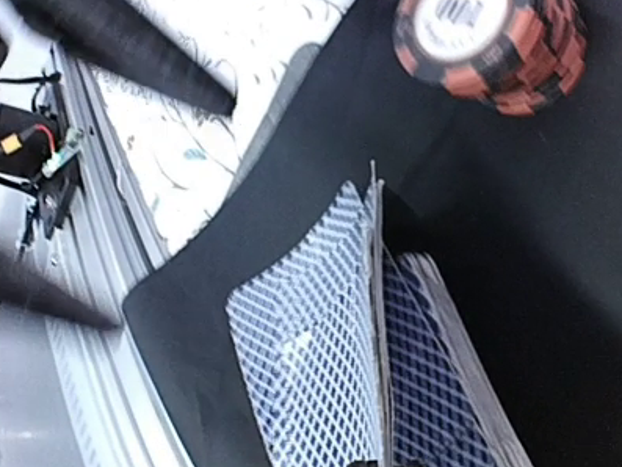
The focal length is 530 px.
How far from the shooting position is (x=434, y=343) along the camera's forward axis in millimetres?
119

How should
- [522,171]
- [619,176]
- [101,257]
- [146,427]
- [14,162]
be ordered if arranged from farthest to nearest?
[14,162]
[101,257]
[146,427]
[522,171]
[619,176]

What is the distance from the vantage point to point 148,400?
0.867 feet

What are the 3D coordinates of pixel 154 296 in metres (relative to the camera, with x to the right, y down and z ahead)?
(-0.068, 0.027, 0.224)

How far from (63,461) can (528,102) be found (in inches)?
15.43

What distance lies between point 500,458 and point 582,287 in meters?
0.046

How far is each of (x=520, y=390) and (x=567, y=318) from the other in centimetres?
2.2

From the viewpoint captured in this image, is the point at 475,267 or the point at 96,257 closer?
the point at 475,267

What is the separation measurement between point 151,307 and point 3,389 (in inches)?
17.12

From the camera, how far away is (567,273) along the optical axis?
0.120 metres

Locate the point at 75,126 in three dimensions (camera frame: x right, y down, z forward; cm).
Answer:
(-20.2, -8.8, 42.1)

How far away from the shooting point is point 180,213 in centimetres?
26.6

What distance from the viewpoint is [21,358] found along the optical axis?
46.8 cm

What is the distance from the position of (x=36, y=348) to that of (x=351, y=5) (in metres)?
0.397

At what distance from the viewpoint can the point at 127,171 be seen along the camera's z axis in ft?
1.071

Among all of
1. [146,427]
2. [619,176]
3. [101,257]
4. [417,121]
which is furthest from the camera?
[101,257]

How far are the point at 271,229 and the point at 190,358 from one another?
60mm

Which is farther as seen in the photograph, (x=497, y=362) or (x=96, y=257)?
(x=96, y=257)

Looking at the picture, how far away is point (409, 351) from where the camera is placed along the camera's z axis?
119 mm

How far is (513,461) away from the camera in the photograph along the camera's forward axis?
0.352ft

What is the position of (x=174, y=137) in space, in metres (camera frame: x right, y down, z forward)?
(-0.075, -0.052, 0.285)

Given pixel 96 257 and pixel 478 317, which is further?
pixel 96 257

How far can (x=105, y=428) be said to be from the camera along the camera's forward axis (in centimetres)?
29.8
